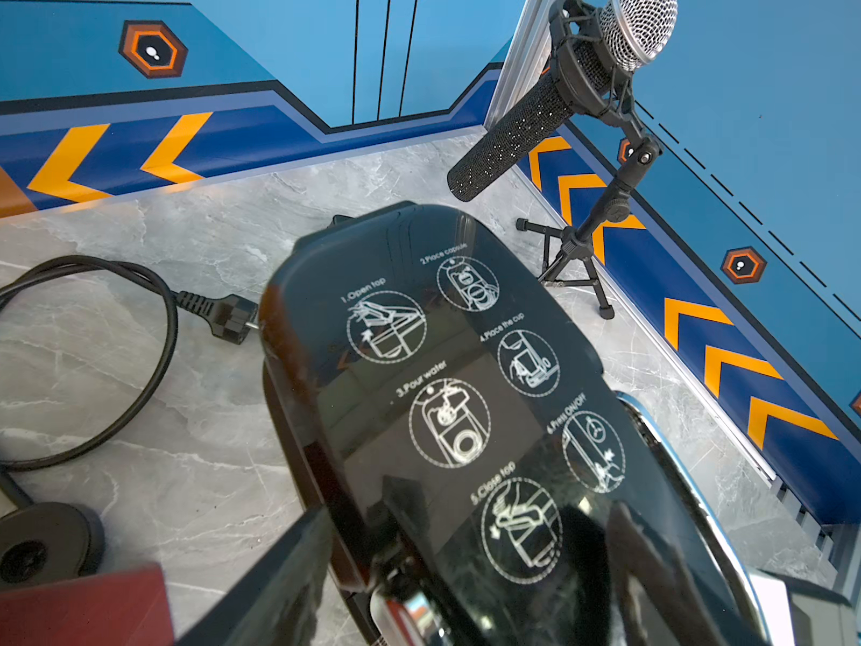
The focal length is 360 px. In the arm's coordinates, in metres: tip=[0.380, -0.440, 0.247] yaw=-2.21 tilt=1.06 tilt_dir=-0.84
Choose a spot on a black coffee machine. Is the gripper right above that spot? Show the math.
Black coffee machine: pixel (523, 521)
Going straight down, the gripper lands at: (471, 521)
Error right in the picture ≈ 0.011 m
Error up in the picture ≈ -0.001 m
Picture right, in the arm's axes = (cos(yaw), sin(yaw)) = (cos(-2.21), sin(-2.21)) = (-0.597, -0.803)
Picture up, in the arm's axes = (-sin(yaw), cos(yaw)) = (0.803, -0.597)
Move = error right · picture right + error up · picture up = 0.011 · (-0.597, -0.803) + (-0.001) · (0.803, -0.597) = (-0.007, -0.008) m
Target = tip + move = (0.380, -0.440) + (-0.007, -0.008) = (0.373, -0.448) m
Distance to move = √((-0.007)² + (-0.008)²) = 0.011 m
Lined up (within 0.02 m)? 0.011 < 0.02, so yes
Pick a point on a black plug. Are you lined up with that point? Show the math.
Black plug: pixel (228, 313)
Going straight down, the gripper lands at: (471, 521)
Error right in the picture ≈ -0.143 m
Error up in the picture ≈ 0.157 m
Picture right, in the arm's axes = (cos(yaw), sin(yaw)) = (cos(-2.21), sin(-2.21)) = (-0.597, -0.803)
Picture up, in the arm's axes = (-sin(yaw), cos(yaw)) = (0.803, -0.597)
Move = error right · picture right + error up · picture up = -0.143 · (-0.597, -0.803) + 0.157 · (0.803, -0.597) = (0.211, 0.021) m
Target = tip + move = (0.380, -0.440) + (0.211, 0.021) = (0.591, -0.419) m
Distance to move = √(0.211² + 0.021²) = 0.212 m
Lined up (within 0.02 m)? 0.212 ≥ 0.02, so no
